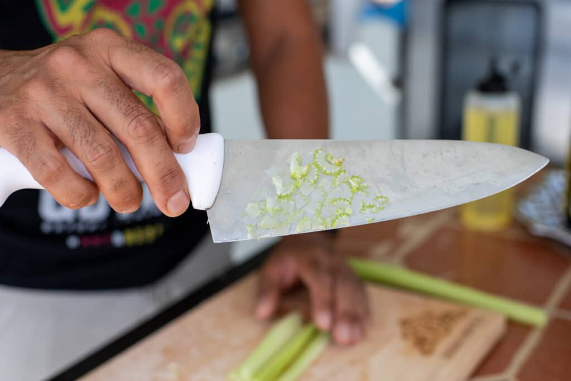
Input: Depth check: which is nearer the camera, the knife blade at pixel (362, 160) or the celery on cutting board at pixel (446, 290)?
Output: knife blade
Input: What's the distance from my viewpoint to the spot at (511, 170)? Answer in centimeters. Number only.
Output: 59.4
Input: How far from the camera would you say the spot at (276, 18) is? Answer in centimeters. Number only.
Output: 92.0
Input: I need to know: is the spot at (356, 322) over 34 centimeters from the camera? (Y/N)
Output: Y
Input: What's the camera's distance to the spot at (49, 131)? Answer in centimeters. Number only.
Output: 55.7
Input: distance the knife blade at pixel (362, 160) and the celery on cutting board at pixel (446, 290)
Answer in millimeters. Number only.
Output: 226
